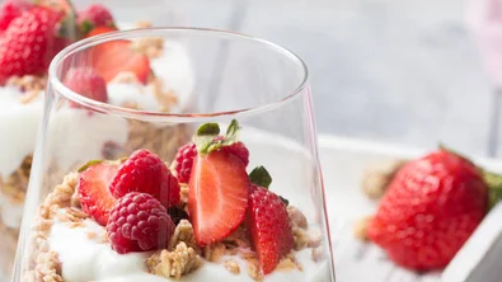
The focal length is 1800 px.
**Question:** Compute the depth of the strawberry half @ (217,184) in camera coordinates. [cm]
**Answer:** 45.5 cm

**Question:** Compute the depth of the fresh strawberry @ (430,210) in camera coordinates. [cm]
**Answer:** 58.2 cm

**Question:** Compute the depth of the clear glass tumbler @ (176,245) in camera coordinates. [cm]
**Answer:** 44.7 cm

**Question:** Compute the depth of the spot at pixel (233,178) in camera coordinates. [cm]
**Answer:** 45.6 cm

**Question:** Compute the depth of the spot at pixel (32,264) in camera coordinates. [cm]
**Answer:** 46.8 cm

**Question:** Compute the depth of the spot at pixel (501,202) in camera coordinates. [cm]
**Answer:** 58.4 cm

